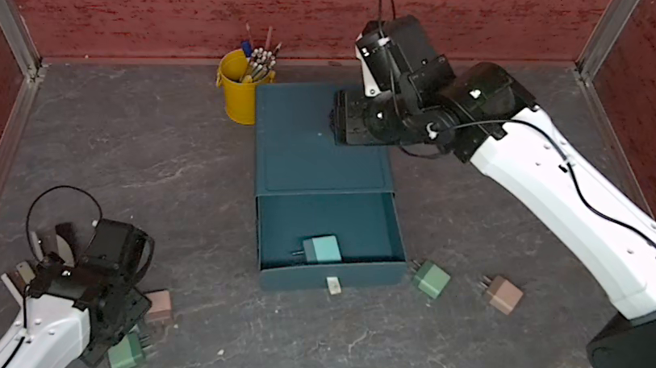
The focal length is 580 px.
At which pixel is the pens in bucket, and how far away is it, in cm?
(263, 60), 100.4 cm
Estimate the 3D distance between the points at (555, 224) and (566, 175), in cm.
4.5
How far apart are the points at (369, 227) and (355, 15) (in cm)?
51.7
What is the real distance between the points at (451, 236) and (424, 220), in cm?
5.2
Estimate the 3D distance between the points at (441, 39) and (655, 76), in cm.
39.1
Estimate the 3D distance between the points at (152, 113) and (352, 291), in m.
0.517
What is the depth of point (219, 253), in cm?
95.9
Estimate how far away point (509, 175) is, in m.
0.504
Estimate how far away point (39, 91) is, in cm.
120.9
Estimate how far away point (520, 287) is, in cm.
90.1
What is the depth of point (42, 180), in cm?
105.2
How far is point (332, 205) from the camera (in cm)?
83.2
